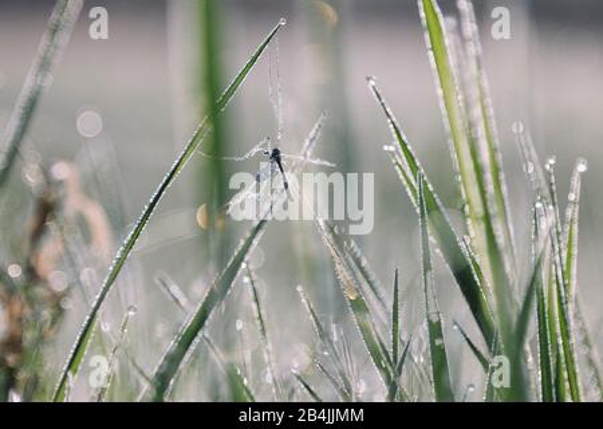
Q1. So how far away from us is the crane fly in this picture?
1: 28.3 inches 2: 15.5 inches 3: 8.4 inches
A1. 2

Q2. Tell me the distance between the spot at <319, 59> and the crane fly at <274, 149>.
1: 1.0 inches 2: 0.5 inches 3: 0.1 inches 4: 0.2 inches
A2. 1

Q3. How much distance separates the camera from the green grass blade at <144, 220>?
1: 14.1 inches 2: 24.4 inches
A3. 1

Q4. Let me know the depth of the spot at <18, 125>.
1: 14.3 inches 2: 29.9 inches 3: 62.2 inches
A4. 1

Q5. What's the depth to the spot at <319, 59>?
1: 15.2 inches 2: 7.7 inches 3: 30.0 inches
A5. 1

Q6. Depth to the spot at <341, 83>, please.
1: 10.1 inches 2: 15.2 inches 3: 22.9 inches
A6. 2

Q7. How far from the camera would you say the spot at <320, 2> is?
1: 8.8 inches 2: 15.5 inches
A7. 2

